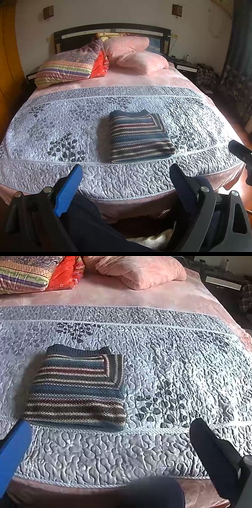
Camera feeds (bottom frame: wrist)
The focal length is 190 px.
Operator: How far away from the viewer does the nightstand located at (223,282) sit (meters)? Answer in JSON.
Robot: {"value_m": 1.508}
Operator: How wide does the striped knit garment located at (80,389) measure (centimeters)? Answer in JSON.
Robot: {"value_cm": 24.1}
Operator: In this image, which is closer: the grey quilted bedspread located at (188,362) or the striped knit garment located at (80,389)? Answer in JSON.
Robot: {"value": "striped knit garment"}
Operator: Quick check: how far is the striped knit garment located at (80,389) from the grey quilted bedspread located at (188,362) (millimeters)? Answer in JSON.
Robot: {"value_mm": 389}
